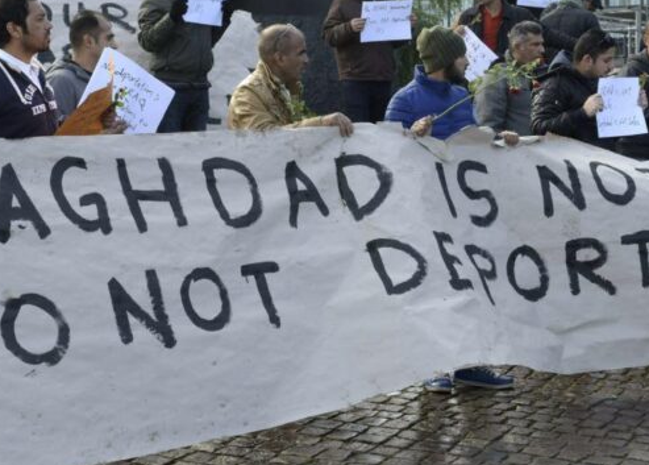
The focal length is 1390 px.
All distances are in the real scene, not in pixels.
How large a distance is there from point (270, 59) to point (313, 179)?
102 cm

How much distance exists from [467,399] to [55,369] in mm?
2476

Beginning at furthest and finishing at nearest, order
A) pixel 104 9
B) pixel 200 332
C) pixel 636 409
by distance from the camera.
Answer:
pixel 104 9 → pixel 636 409 → pixel 200 332

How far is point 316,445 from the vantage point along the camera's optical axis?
5825mm

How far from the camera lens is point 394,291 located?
217 inches

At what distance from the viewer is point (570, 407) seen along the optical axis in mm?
6402

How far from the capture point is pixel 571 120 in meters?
7.72

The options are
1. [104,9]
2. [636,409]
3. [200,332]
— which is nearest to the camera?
[200,332]

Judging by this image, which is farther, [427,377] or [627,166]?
[627,166]

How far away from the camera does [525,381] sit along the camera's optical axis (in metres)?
6.95

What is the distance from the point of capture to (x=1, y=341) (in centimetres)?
460

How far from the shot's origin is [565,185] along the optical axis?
21.0 feet

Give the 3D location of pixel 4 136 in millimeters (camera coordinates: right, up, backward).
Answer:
(-1238, 372, -5350)

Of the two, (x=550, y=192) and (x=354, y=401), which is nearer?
(x=354, y=401)

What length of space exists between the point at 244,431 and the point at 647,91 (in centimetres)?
437

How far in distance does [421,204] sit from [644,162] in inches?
60.9

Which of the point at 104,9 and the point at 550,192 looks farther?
the point at 104,9

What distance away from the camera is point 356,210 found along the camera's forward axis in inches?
222

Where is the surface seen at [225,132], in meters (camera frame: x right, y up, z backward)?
(-0.39, 0.39, -5.44)

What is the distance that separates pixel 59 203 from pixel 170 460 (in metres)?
1.29

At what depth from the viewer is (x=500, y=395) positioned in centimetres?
664

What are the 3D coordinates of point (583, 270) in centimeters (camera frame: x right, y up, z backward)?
(118, -17, -633)

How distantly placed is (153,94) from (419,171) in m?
1.74
